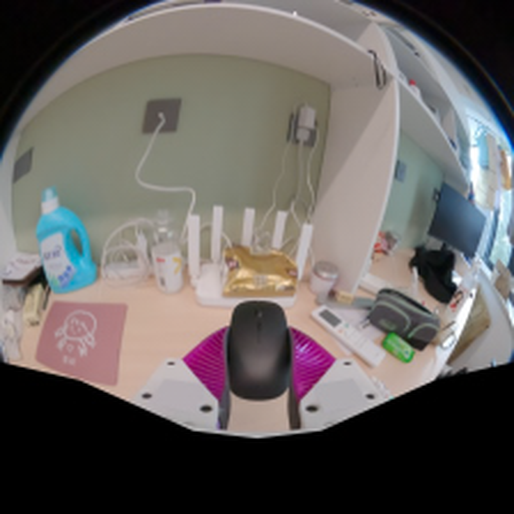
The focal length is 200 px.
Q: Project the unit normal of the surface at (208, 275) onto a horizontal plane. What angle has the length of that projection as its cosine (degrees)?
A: 88
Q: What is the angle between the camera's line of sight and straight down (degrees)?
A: 61
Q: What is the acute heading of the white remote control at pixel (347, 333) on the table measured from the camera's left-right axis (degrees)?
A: 53
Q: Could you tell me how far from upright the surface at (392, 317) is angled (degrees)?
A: 2
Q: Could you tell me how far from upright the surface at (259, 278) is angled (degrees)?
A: 36
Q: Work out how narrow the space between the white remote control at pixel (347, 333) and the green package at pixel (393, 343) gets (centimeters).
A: 2.7
